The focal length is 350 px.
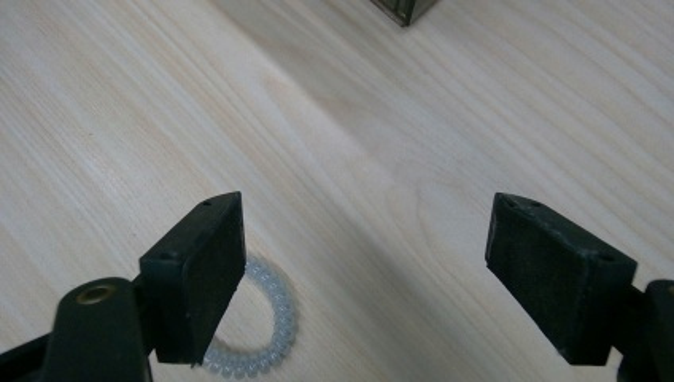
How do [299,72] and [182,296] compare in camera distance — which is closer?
[182,296]

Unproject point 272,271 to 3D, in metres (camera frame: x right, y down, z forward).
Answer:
(-0.027, 0.034, 0.148)

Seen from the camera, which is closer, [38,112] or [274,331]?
[274,331]

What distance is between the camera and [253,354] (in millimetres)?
142

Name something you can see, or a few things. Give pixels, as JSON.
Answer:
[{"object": "whitish coiled ring", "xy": [266, 335]}]

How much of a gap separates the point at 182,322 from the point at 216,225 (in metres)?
0.022

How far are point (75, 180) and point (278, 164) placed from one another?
9.6cm

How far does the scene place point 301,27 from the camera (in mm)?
171

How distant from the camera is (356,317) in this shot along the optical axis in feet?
0.479

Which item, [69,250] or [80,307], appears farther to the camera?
[69,250]

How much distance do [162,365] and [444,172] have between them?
0.141 meters

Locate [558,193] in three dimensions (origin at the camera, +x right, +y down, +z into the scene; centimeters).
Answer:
(10.0, 0.1, 15.4)

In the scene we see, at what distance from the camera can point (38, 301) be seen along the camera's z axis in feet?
0.492

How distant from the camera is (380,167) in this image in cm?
15.7

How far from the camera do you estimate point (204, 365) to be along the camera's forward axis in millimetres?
143

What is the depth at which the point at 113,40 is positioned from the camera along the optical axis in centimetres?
17.3

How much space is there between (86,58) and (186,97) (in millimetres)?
57

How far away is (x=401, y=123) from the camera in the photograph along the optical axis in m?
0.161
